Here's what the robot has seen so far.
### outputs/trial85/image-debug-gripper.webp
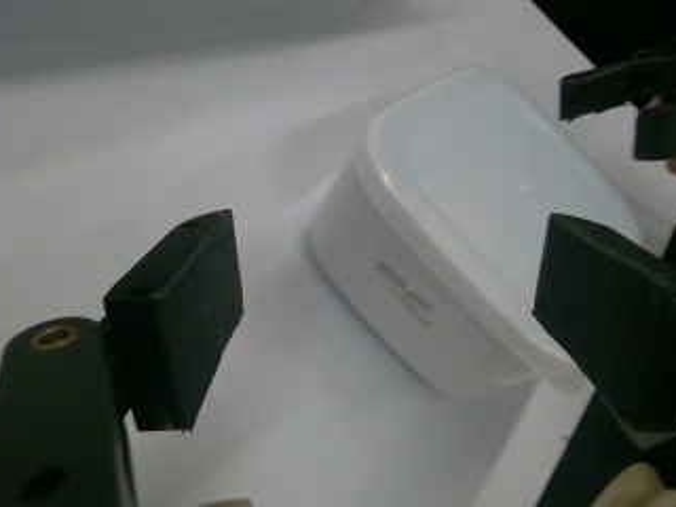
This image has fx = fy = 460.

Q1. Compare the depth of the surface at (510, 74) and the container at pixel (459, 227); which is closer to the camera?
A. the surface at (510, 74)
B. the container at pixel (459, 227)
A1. B

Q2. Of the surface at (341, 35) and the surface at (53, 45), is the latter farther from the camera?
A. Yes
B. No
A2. B

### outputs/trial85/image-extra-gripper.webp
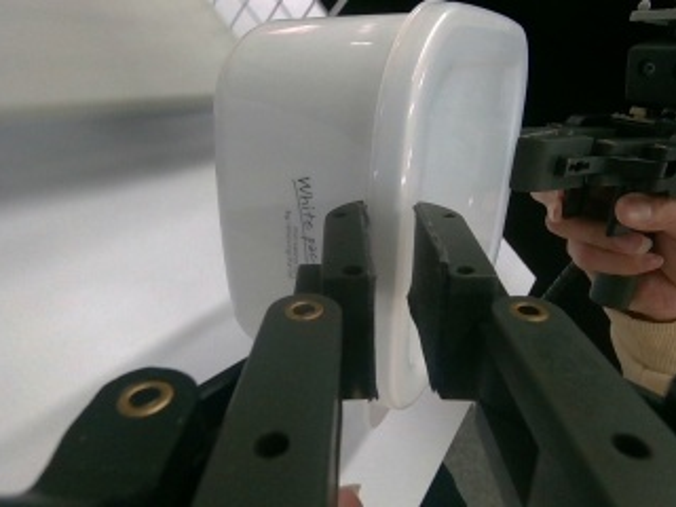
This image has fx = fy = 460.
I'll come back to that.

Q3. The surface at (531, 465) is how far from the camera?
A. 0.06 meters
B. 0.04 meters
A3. A

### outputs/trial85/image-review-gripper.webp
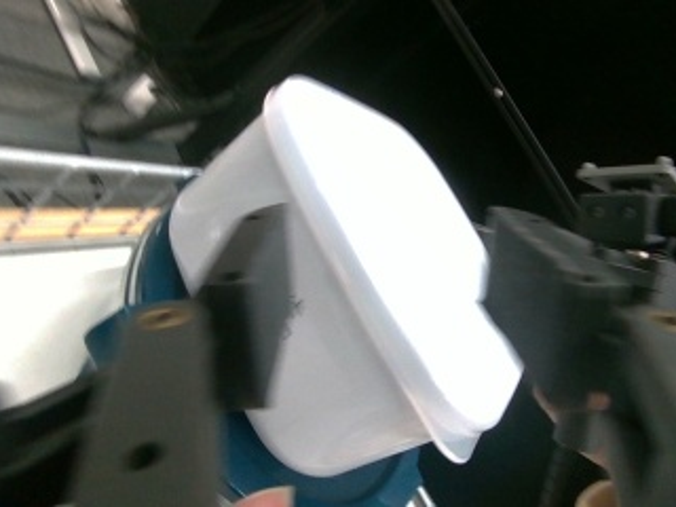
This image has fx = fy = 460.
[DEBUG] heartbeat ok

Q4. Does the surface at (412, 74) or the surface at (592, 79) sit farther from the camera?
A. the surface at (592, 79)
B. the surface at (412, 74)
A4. B

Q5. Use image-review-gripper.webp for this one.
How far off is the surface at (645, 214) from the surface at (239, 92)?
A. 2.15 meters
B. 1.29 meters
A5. B

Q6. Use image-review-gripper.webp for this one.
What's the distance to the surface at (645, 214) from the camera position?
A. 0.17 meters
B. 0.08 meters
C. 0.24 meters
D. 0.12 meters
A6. C

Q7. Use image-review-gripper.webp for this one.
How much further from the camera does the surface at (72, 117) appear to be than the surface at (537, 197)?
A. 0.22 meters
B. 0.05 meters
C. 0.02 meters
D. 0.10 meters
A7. A

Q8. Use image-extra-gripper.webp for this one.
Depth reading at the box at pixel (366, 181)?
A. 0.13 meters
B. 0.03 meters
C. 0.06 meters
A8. A

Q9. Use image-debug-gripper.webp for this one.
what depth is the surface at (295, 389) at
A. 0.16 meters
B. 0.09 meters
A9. A

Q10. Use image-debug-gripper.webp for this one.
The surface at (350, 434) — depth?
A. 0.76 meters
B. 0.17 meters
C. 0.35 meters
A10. B

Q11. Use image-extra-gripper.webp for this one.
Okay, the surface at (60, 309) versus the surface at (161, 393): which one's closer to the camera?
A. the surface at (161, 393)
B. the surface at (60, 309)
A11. A

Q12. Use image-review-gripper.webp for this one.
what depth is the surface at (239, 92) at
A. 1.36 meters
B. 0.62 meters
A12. A

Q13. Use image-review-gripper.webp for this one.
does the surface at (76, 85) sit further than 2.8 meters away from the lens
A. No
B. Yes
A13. A

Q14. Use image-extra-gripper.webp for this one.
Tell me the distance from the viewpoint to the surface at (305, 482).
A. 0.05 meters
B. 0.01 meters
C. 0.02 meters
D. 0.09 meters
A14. A

